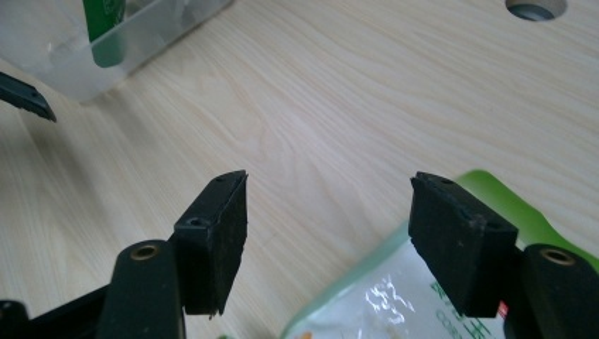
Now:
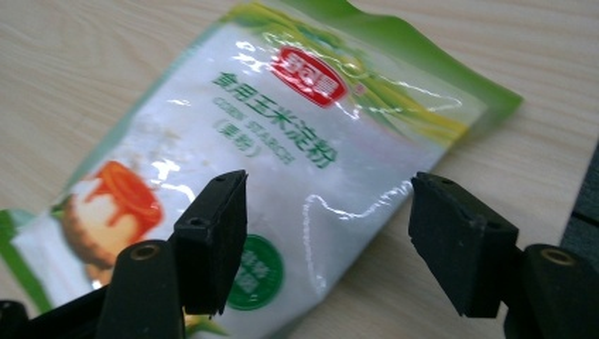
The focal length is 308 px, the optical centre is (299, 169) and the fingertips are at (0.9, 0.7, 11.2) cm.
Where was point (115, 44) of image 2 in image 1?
[309, 172]
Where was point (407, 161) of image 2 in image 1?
out of view
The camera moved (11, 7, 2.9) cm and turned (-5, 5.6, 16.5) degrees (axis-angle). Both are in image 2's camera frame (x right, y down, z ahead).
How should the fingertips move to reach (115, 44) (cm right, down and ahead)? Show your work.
In image 1: (309, 172)
Lens distortion: small
Without the rotation = (309, 172) rotated by (5, -5.6, -16.5) degrees = (276, 147)
Disparity in x = 276 - 115 = 161 px
Pixels from centre = 276 - 299 = -23 px
Depth = (focal length · move right - pixels from centre · move ahead) / disparity = (308 · 11 - (-23) · 2.9) / 161 = (3388 - (-66.7)) / 161 = 3454.7 / 161 = 21.5 cm
Right of the camera ≈ -13.0 cm
Down from the camera ≈ -8.8 cm
From the fingertips = (right, down, depth) - fingertips = (-13.0, -8.8, 21.5) - (0.9, 0.7, 11.2) = (-13.9, -9.5, 10.3) cm
Between the fingers? no
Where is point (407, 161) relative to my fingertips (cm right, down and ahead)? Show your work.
In image 1: out of view, so can't triangulate
Depth by eye ≈ 13.1 cm
Right of the camera = (x - centre x) · depth / focal length = (407 - 299) · 13.1 / 308 = 4.6 cm
Down from the camera = (y - centre y) · depth / focal length = (161 - 169) · 13.1 / 308 = -0.3 cm
From the fingertips = (right, down, depth) - fingertips = (4.6, -0.3, 13.1) - (0.9, 0.7, 11.2) = (3.7, -1.0, 1.9) cm
Between the fingers? no
